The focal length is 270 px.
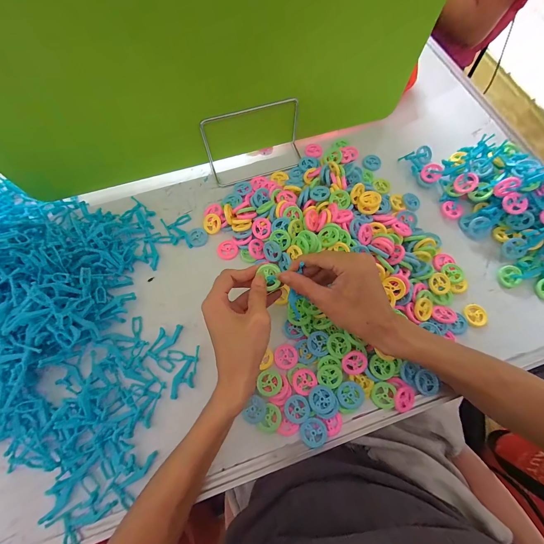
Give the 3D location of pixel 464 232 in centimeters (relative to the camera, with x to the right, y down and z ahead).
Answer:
(29.0, -6.0, 40.1)

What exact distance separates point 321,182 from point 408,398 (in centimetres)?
31.6

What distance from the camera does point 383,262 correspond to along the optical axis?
13.60 inches

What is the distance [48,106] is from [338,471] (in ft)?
2.091

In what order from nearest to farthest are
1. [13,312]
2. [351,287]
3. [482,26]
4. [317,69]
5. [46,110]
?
[351,287]
[13,312]
[46,110]
[317,69]
[482,26]

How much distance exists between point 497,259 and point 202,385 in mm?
444

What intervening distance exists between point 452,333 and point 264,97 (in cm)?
59.0

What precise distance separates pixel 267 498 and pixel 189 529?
37.7cm

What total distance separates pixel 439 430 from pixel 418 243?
11.99 inches

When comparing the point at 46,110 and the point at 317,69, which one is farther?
the point at 317,69

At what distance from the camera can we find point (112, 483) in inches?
11.23

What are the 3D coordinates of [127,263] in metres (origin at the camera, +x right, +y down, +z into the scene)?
(-0.202, -0.012, 0.372)

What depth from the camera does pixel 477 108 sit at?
0.498 metres

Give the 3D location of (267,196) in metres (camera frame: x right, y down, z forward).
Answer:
(-0.007, -0.116, 0.408)

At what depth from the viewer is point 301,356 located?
0.333m

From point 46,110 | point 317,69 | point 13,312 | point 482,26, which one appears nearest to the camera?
point 13,312

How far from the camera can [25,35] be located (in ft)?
1.071

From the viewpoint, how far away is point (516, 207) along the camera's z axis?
0.365 metres

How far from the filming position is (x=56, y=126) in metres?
0.357

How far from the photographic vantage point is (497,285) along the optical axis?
0.370 m

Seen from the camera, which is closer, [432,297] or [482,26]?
[432,297]

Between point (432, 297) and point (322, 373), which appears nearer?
point (322, 373)

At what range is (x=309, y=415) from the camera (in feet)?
0.999
